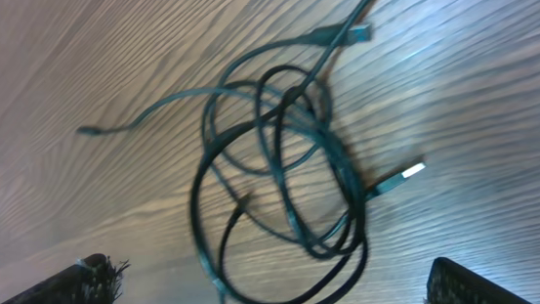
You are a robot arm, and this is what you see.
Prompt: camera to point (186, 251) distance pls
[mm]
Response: Close to 354 millimetres.

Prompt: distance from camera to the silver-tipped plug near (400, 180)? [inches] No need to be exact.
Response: Somewhere near 9 inches.

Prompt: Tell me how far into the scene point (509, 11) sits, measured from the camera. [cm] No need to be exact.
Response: 17 centimetres or so.

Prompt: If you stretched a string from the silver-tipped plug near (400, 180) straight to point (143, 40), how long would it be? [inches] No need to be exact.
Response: My estimate is 10 inches.

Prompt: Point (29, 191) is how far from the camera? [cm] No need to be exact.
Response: It's about 50 centimetres away.

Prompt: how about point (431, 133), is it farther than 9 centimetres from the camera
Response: yes

